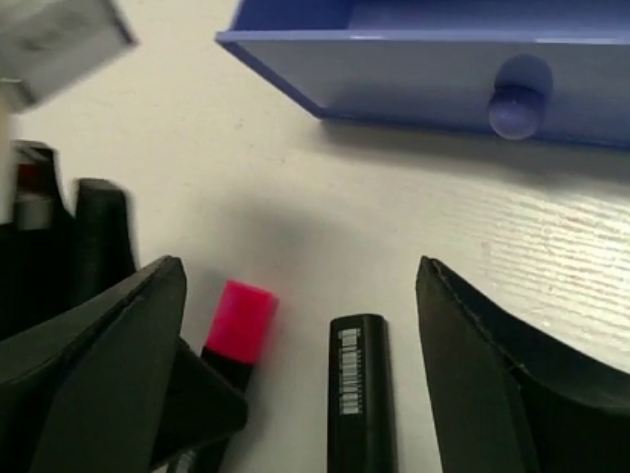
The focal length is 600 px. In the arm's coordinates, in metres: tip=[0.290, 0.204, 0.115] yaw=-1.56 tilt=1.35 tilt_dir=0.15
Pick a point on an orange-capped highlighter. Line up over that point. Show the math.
Orange-capped highlighter: at (363, 472)
Where the gripper would land: (448, 343)
Offset right in the picture ≈ -0.030 m
Offset up in the picture ≈ -0.045 m
Picture right, in the arm's axes = (cos(yaw), sin(yaw)) = (cos(-1.56), sin(-1.56)) = (0.011, -1.000)
Picture up, in the arm's axes = (-sin(yaw), cos(yaw)) = (1.000, 0.011)
Move = offset right × picture right + offset up × picture up = -0.030 × (0.011, -1.000) + (-0.045) × (1.000, 0.011) = (-0.045, 0.030) m
New position = tip + move = (0.290, 0.204) + (-0.045, 0.030) = (0.245, 0.234) m
Distance to move = √((-0.045)² + 0.030²) = 0.054 m
Lined up before moving (within 0.02 m)? 0.054 ≥ 0.02, so no
